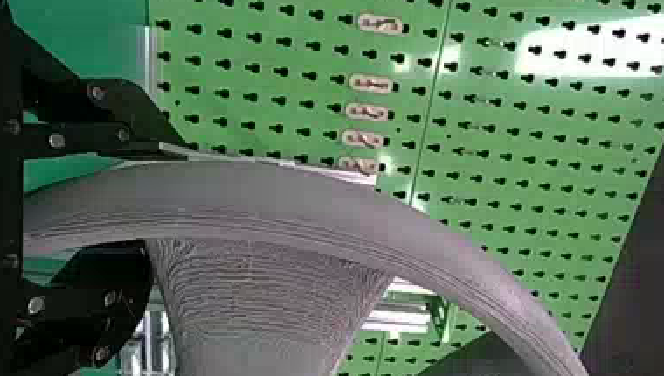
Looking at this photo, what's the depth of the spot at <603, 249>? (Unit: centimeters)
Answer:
81.4
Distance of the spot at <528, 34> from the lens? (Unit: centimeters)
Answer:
66.9
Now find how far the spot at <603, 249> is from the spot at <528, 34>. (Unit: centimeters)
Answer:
50.1
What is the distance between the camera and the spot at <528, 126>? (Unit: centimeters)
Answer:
72.0
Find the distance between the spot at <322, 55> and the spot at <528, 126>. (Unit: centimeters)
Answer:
41.6
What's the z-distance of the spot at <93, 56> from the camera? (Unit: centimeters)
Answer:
47.6
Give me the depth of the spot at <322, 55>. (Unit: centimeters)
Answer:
65.8
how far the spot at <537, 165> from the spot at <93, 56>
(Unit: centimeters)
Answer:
76.8
